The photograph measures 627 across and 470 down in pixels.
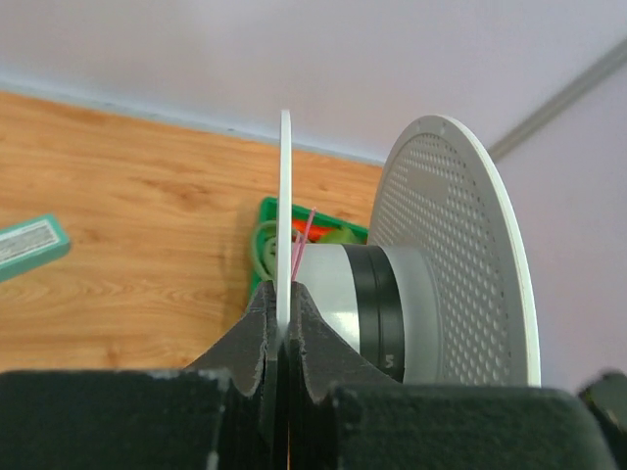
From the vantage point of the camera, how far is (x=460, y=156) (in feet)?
0.491

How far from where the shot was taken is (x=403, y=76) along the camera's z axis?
803mm

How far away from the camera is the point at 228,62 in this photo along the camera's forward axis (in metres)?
0.699

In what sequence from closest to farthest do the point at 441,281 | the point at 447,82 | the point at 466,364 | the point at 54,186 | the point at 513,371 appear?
the point at 513,371, the point at 466,364, the point at 441,281, the point at 54,186, the point at 447,82

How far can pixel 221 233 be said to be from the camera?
2.273 feet

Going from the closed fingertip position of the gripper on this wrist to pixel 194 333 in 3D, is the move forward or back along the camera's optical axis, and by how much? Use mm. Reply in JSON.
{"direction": "forward", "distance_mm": 441}

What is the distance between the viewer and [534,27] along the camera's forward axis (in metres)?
0.761

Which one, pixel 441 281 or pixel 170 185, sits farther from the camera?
pixel 170 185

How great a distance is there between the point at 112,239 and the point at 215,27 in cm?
35.6

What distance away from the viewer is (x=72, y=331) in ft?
1.690

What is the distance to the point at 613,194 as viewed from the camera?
836 mm

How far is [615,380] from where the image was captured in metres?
0.376

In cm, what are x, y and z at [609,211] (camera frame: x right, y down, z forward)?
(56.4, -4.4, 83.7)

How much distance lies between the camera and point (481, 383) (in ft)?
0.423

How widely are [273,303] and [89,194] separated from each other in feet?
1.964

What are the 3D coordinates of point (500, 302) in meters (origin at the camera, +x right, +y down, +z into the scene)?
(0.052, 0.019, 0.122)

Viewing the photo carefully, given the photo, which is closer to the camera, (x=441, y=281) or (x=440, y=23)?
(x=441, y=281)

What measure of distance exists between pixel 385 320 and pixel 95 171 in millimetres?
614

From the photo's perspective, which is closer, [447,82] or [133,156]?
[133,156]

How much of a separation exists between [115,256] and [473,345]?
56.3 centimetres

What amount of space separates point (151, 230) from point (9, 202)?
0.628 feet

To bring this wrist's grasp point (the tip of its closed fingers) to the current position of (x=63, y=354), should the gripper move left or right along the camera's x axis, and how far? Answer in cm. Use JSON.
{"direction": "left", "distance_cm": 29.7}

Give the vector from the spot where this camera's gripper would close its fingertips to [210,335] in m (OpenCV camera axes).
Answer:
(-0.138, 0.125, 0.448)

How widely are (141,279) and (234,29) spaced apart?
16.00 inches

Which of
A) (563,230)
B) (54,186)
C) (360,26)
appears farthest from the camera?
(563,230)

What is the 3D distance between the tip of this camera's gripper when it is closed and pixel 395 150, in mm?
102

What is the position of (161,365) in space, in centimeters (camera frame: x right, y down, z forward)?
(-20.2, 17.3, 54.7)
